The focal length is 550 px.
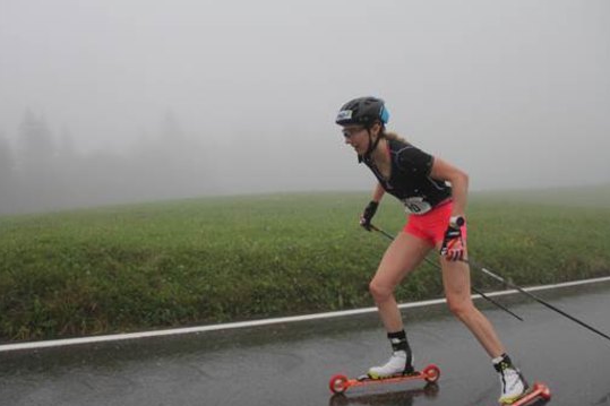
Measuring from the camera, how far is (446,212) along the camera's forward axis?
16.7ft

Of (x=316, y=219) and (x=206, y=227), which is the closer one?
(x=206, y=227)

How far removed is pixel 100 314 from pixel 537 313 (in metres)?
6.21

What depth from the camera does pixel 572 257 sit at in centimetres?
1243

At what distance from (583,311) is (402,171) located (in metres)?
5.39

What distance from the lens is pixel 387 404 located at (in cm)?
493

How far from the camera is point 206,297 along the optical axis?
8.01 m

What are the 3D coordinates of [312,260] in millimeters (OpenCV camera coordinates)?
(139, 1030, 9797)

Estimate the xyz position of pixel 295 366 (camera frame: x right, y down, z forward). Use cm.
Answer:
(-10, 174, 579)

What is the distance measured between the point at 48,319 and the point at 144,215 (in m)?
15.3

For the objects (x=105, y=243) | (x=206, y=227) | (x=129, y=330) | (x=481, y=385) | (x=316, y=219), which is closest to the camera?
(x=481, y=385)

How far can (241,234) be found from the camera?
1290cm

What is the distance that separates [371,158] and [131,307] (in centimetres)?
433

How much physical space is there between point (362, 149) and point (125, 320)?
434 centimetres

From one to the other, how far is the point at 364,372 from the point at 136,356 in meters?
2.50

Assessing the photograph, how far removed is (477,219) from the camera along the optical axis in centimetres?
1791

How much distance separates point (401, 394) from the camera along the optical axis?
517 cm

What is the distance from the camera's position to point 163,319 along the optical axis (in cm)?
746

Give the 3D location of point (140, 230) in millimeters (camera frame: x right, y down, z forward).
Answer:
(-4103, 680, 13635)

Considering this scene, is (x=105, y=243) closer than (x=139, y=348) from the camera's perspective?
No

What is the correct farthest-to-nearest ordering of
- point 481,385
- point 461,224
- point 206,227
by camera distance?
point 206,227
point 481,385
point 461,224

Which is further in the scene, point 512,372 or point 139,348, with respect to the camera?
point 139,348

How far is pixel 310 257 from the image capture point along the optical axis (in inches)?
395
